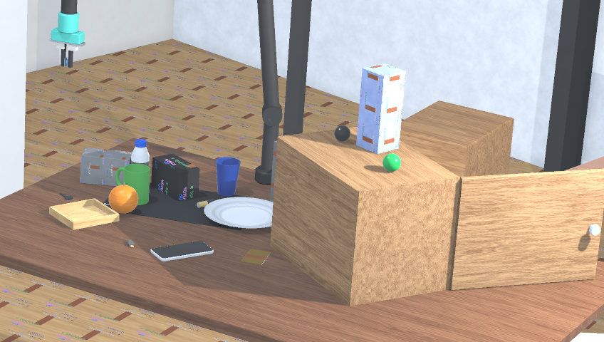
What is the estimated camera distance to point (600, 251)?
295.72 inches

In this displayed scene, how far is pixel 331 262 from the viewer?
482.8 centimetres

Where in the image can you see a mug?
(136, 180)

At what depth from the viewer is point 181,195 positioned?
17.493 ft

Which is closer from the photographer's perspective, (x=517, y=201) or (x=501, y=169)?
(x=517, y=201)

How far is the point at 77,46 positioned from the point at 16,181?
2.30m

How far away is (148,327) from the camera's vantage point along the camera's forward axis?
261.60 inches

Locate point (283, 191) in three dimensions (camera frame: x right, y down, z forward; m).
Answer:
(-0.046, 0.049, 5.000)

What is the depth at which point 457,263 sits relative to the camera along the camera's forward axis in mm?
4882

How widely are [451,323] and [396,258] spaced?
203 millimetres

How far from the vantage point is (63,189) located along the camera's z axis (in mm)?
5359

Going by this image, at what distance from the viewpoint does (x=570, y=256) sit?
4.98 m

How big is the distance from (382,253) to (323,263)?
16.1cm

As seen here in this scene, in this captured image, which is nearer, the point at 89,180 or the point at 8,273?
the point at 89,180

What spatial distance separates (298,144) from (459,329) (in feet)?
2.01

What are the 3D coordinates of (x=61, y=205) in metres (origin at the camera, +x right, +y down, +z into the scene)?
(-0.606, 0.087, 5.200)

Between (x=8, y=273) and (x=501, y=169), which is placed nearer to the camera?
(x=501, y=169)

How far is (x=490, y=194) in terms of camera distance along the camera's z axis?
484.4 cm
